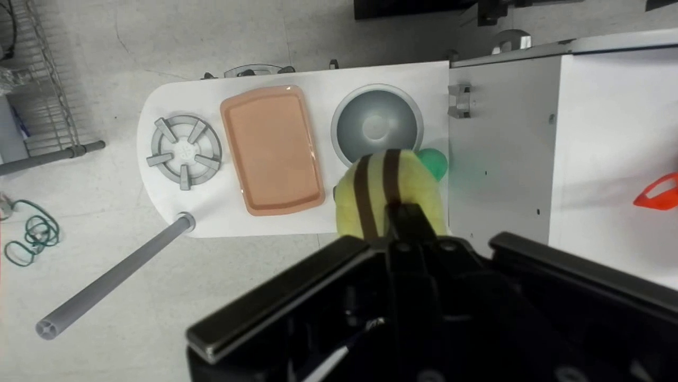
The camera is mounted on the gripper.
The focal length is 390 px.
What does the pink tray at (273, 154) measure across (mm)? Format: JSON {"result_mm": 150}
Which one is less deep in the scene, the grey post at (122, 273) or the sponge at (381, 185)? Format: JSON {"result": "sponge"}
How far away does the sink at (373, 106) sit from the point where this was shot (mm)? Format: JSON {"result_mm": 695}
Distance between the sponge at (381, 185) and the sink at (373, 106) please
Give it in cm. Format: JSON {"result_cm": 54.2}
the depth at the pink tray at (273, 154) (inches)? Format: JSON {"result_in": 27.7}
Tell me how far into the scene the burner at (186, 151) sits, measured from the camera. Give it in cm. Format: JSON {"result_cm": 73.0}
